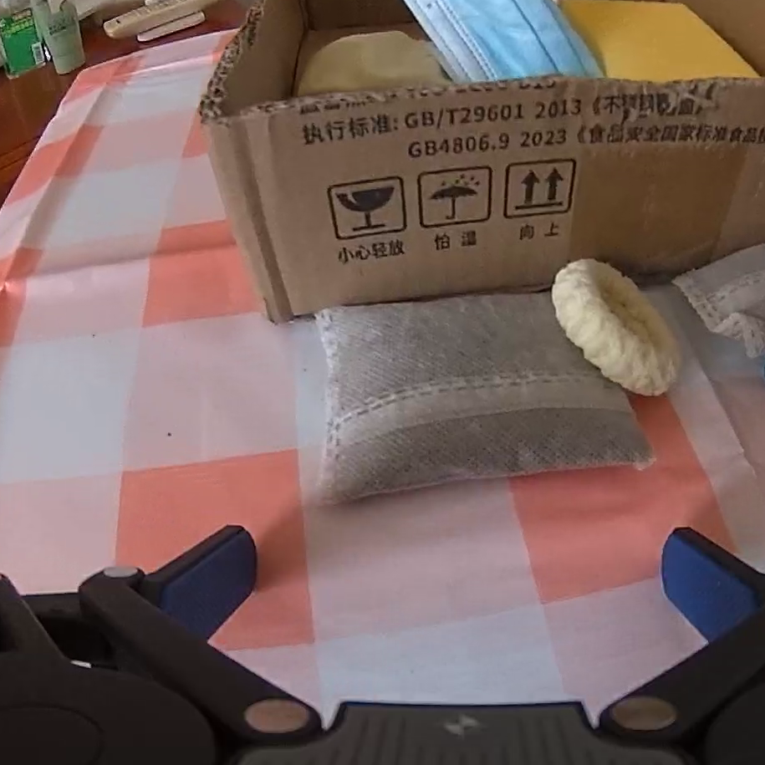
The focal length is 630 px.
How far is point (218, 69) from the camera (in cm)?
15.1
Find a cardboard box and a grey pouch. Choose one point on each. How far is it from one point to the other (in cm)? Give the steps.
Cardboard box: pixel (634, 191), depth ≈ 17.2 cm
Grey pouch: pixel (467, 393), depth ≈ 15.8 cm
Offset across the image ≈ 7.6 cm
Depth offset = 17.2 - 15.8 = 1.4 cm
Straight-line distance = √(offset across the image² + depth offset²) = √(7.6² + 1.4²) = 7.7 cm
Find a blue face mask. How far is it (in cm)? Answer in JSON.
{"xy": [492, 17], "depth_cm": 20.7}
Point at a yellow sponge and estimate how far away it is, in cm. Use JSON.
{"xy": [650, 37], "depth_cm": 23.5}
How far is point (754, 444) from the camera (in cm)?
16.9
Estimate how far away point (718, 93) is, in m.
0.147
